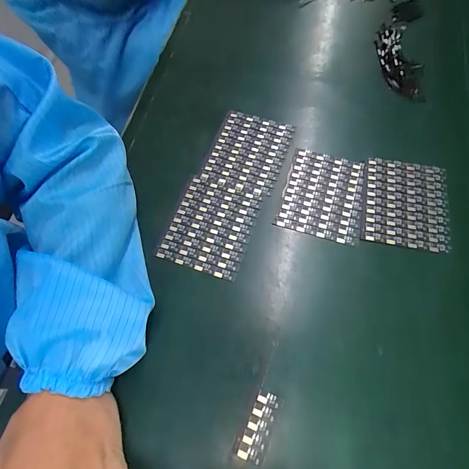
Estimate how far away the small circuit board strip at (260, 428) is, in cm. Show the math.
Endpoints: (269, 392), (246, 463)
Physical size ~ 5.9 cm
Size in the image = sqrt((269 - 246)**2 + (463 - 392)**2) = 75 px
Focal length ~ 330 px
Distance = focal length * physical size / size in the image = 330 * 5.9 / 75 = 26.0 cm
